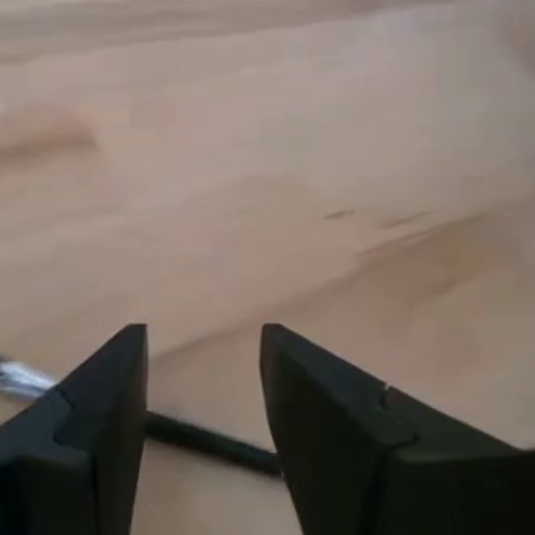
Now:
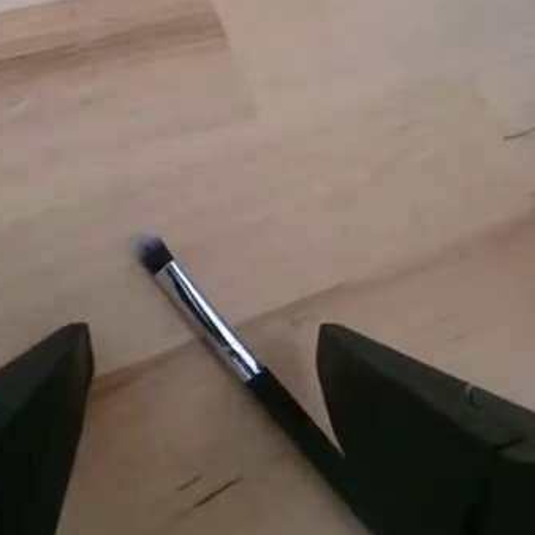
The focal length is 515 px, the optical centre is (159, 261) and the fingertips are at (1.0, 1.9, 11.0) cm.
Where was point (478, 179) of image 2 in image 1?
[307, 248]
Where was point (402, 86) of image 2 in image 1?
[240, 180]
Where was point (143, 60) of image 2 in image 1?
[31, 165]
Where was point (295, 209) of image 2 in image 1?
[157, 277]
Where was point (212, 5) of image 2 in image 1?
[87, 124]
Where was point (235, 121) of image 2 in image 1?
[107, 210]
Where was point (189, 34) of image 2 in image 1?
[68, 145]
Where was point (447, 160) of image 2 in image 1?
[280, 234]
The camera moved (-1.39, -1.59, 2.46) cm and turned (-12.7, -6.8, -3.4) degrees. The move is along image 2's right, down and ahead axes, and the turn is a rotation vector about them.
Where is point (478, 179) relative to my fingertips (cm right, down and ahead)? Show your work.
In image 1: (307, 248)
Lens distortion: small
With the camera's turn undone = (307, 248) rotated by (12.7, 6.8, 3.4) degrees = (386, 140)
Shift in x = 386 − 478 = -92 px
Pixels from centre = 386 − 159 = 227 px
Depth = (focal length × move right − pixels from centre × move ahead) ÷ shift = (515 × (-1.39) − 227 × 2.46) ÷ (-92) = (-715.85 − 558.42) ÷ (-92) = -1274.27 ÷ (-92) = 13.9 cm
Right of the camera ≈ 8.8 cm
Down from the camera ≈ -2.2 cm
From the fingertips = (right, down, depth) − fingertips = (8.8, -2.2, 13.9) − (1.0, 1.9, 11.0) = (7.8, -4.1, 2.9) cm
Between the fingers? no
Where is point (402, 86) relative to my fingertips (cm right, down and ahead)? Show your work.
In image 1: (240, 180)
Lens distortion: small
With the camera's turn undone = (240, 180) rotated by (12.7, 6.8, 3.4) degrees = (320, 60)
Shift in x = 320 − 402 = -82 px
Pixels from centre = 320 − 159 = 161 px
Depth = (focal length × move right − pixels from centre × move ahead) ÷ shift = (515 × (-1.39) − 161 × 2.46) ÷ (-82) = (-715.85 − 396.06) ÷ (-82) = -1111.91 ÷ (-82) = 13.6 cm
Right of the camera = (x − centre x) × depth ÷ focal length = (402 − 159) × 13.6 ÷ 515 = 6.4 cm
Down from the camera = (y − centre y) × depth ÷ focal length = (86 − 261) × 13.6 ÷ 515 = -4.6 cm
From the fingertips = (right, down, depth) − fingertips = (6.4, -4.6, 13.6) − (1.0, 1.9, 11.0) = (5.4, -6.5, 2.6) cm
Between the fingers? no
